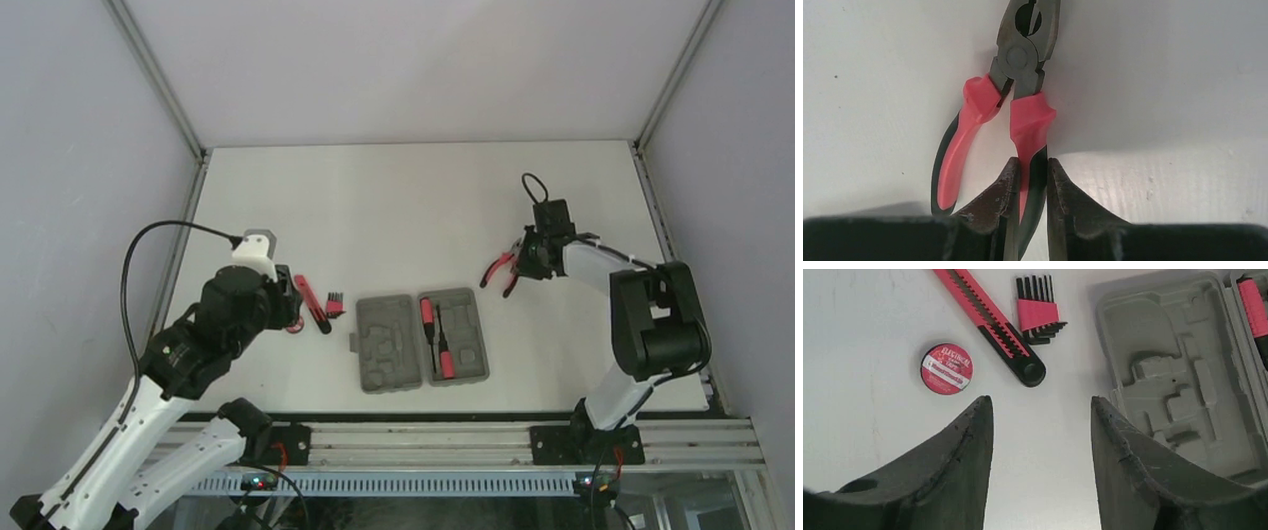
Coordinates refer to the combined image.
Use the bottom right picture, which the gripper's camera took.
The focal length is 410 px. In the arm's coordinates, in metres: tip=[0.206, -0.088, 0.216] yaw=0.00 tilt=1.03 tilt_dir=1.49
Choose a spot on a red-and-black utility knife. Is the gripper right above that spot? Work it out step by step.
Red-and-black utility knife: at (983, 310)
Where the gripper would land: (1011, 413)
Error right in the picture ≈ -0.025 m
Error up in the picture ≈ 0.086 m
Picture right, in the arm's axes = (cos(yaw), sin(yaw)) = (cos(0.00), sin(0.00)) = (1.000, 0.000)
Picture up, in the arm's axes = (-sin(yaw), cos(yaw)) = (0.000, 1.000)
Move = error right × picture right + error up × picture up = -0.025 × (1.000, 0.000) + 0.086 × (0.000, 1.000) = (-0.025, 0.086) m
Target = tip + move = (0.206, -0.088) + (-0.025, 0.086) = (0.181, -0.002) m
Distance to move = √((-0.025)² + 0.086²) = 0.090 m
Lined up (within 0.02 m)? 0.090 ≥ 0.02, so no
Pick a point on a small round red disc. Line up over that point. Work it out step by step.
Small round red disc: at (948, 367)
Where the gripper would land: (1011, 413)
Error right in the picture ≈ -0.053 m
Error up in the picture ≈ 0.037 m
Picture right, in the arm's axes = (cos(yaw), sin(yaw)) = (cos(0.00), sin(0.00)) = (1.000, 0.000)
Picture up, in the arm's axes = (-sin(yaw), cos(yaw)) = (0.000, 1.000)
Move = error right × picture right + error up × picture up = -0.053 × (1.000, 0.000) + 0.037 × (0.000, 1.000) = (-0.053, 0.037) m
Target = tip + move = (0.206, -0.088) + (-0.053, 0.037) = (0.153, -0.051) m
Distance to move = √((-0.053)² + 0.037²) = 0.065 m
Lined up before moving (within 0.02 m)? 0.065 ≥ 0.02, so no
